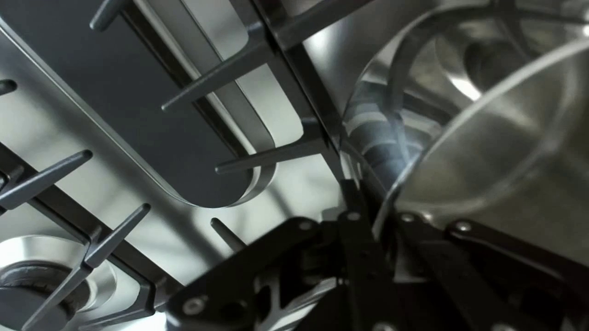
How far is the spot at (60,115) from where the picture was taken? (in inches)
around 12.0 in

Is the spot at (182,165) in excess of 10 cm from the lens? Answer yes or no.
yes

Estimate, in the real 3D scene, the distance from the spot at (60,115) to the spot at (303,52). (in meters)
around 0.235 m

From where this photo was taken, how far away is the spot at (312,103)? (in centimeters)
around 24.4 cm

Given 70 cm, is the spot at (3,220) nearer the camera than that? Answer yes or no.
yes

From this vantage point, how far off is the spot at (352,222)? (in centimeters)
around 12.3 cm

